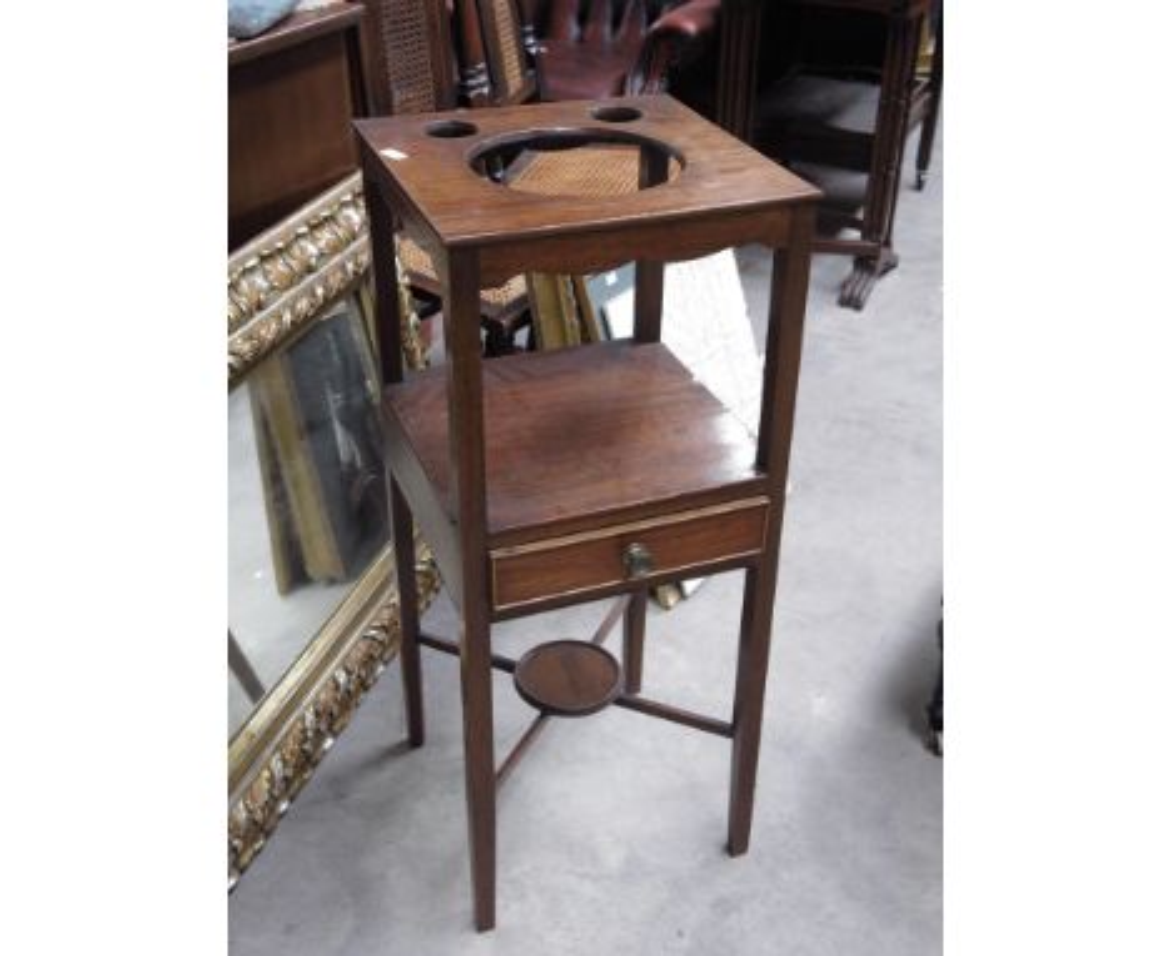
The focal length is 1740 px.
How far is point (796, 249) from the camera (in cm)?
154.6
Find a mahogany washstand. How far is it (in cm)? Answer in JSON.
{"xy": [581, 419], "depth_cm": 173.9}
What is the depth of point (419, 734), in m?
2.06
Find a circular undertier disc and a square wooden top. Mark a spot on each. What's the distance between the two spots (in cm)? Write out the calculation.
Circular undertier disc: at (569, 676), depth ≈ 192.3 cm
Square wooden top: at (571, 216), depth ≈ 147.0 cm
Difference in the image plane ≈ 44.0 cm
Depth difference = 192.3 − 147.0 = 45.3 cm
Straight-line distance = √(difference in the image plane² + depth difference²) = √(44.0² + 45.3²) = 63.2 cm
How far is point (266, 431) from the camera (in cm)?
195.9
